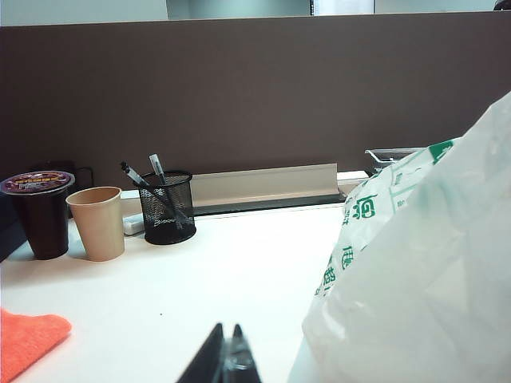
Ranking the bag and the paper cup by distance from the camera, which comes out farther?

the paper cup

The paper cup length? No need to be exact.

roughly 0.11 m

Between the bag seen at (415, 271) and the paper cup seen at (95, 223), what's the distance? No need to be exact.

roughly 0.42 m

